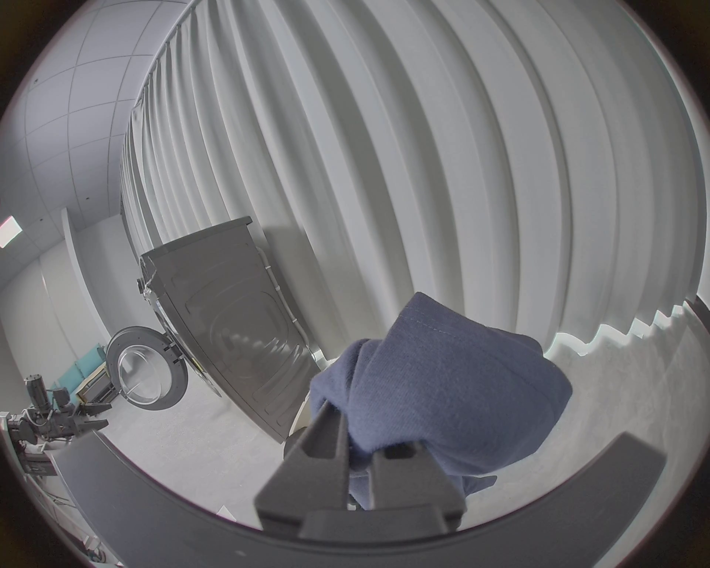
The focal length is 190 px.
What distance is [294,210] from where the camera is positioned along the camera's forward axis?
0.795 meters

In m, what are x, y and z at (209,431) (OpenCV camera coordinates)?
(-0.828, 0.837, 0.733)

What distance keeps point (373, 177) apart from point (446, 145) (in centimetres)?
25.2

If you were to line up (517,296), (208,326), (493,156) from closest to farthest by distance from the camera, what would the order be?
(493,156) < (208,326) < (517,296)

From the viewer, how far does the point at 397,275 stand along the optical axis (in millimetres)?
698

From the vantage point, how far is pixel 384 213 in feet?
2.042

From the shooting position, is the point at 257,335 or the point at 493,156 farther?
the point at 257,335

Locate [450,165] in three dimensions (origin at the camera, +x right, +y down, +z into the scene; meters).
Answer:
(0.292, -0.363, 0.494)

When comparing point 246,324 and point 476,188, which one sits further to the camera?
point 246,324

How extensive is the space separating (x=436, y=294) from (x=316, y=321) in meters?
0.595

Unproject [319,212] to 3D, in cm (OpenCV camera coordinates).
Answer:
(-14.0, -27.3, 70.9)

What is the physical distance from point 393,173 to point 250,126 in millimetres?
688

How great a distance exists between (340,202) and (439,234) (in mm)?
389

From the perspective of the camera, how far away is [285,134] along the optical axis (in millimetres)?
584

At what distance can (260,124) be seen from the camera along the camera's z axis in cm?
62.5

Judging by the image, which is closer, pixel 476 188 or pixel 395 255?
pixel 476 188

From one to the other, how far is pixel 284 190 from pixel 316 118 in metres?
0.336

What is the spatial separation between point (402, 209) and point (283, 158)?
479mm

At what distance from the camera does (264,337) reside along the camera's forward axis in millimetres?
661

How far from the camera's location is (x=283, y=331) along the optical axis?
74.3 cm

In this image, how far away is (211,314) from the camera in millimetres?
505

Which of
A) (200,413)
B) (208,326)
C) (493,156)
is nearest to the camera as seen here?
(493,156)

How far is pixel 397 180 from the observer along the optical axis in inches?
21.58
